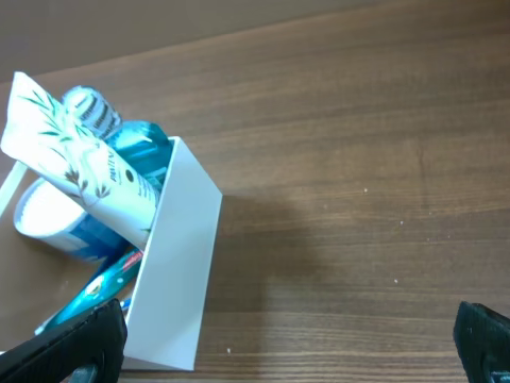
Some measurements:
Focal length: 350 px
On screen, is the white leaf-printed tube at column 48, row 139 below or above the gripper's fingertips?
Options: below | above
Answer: above
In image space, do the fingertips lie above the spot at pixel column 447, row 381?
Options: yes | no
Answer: yes
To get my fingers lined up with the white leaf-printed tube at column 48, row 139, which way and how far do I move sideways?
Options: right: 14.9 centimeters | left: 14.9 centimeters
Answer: left: 14.9 centimeters
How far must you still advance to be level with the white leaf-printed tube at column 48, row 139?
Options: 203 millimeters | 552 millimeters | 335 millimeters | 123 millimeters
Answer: 123 millimeters
